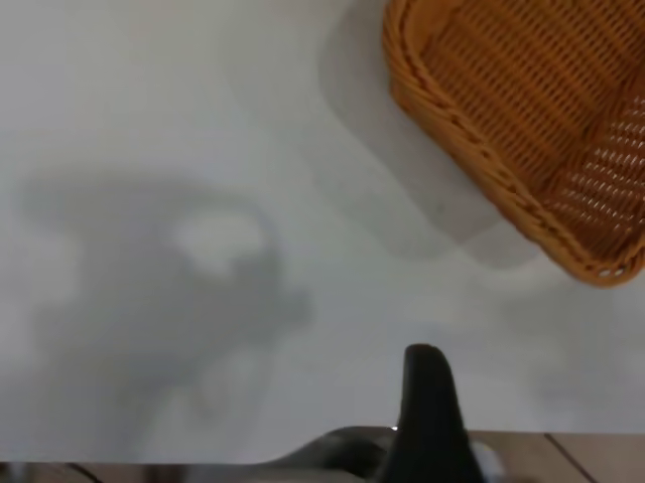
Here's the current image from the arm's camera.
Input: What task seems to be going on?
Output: A gripper seems to be moving over a white table near a basket, but the exact task isn't clear.
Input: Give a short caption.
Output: Wicker basket on a white table
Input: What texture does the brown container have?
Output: Woven
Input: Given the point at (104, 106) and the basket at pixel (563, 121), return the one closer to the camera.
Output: the point at (104, 106)
